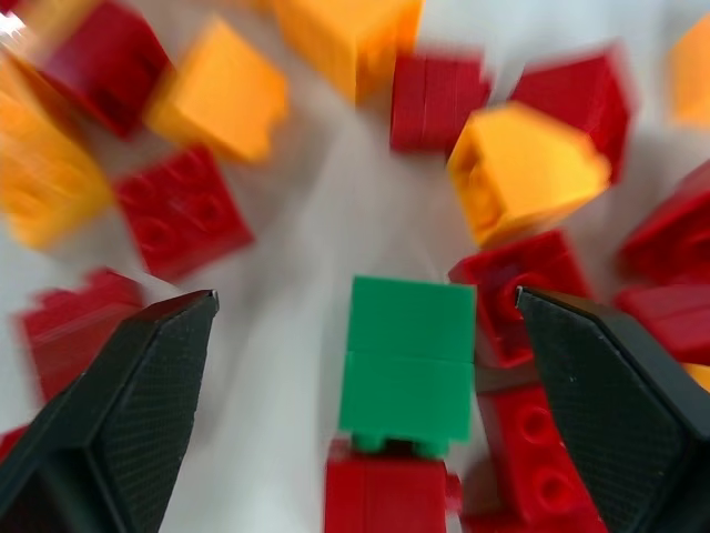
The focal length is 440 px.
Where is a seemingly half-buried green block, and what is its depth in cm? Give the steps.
Position in the image: (407, 380)
Edges: (403, 439), (417, 282)
Span in pixels = √((417 − 403)² + (439 − 282)²) = 158 px
True span ≈ 3.6 cm
Distance from the camera = focal length × true span ÷ span in pixels = 440 × 3.6 ÷ 158 = 10.0 cm
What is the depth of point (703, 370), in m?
0.100
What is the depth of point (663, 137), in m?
0.145
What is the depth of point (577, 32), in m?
0.156
